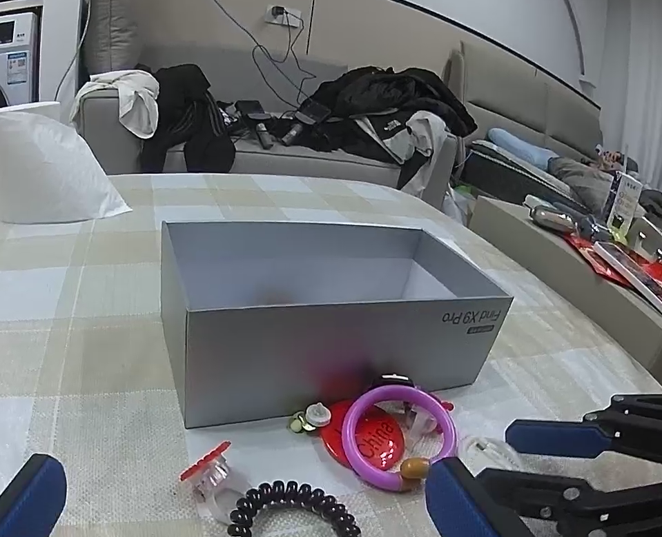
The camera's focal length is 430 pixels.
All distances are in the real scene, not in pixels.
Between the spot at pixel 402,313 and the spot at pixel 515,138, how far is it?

~237.5 cm.

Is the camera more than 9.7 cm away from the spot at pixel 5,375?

Yes.

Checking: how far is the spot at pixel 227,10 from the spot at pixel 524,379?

~194.1 cm.

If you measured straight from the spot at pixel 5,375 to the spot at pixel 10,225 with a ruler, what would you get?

~24.6 cm.

